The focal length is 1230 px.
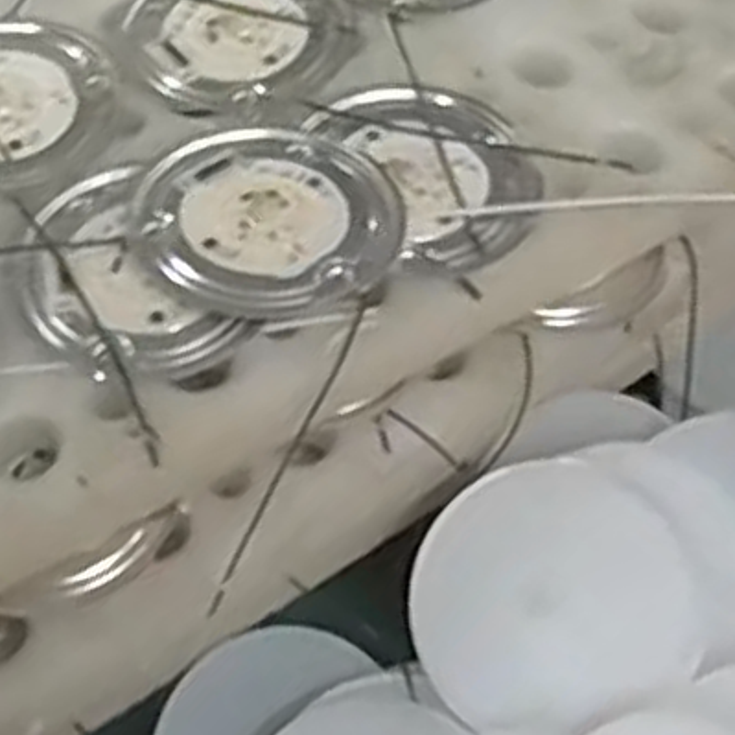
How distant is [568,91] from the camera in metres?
0.548

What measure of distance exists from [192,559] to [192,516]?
1.6cm

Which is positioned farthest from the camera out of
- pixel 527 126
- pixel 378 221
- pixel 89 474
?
pixel 527 126

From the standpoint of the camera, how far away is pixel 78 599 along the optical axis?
431 mm

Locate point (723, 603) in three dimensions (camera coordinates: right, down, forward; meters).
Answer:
(0.138, 0.092, 0.501)

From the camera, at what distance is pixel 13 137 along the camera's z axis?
0.499 meters

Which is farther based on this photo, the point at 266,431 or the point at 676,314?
the point at 676,314

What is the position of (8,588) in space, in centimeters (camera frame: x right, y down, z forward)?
(-12.7, 7.8, 42.6)

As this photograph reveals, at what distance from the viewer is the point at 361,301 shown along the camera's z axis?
1.531 ft

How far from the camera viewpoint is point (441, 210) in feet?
1.614

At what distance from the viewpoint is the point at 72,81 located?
1.689ft

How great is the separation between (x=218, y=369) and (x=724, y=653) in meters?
0.224

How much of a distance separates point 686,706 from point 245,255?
0.778 feet

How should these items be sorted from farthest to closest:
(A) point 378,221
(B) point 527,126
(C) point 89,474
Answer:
(B) point 527,126 → (A) point 378,221 → (C) point 89,474

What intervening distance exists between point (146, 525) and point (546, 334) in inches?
7.40

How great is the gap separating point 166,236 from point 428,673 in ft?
0.662

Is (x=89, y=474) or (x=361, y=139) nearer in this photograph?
(x=89, y=474)

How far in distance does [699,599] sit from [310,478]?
0.162 metres

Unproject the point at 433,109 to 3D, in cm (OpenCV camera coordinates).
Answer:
(2.8, -11.0, 52.3)

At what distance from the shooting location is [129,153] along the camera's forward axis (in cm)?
49.8

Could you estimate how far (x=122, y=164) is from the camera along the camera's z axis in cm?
49.5

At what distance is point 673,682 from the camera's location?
48.6 cm

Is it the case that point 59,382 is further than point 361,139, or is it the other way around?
point 361,139
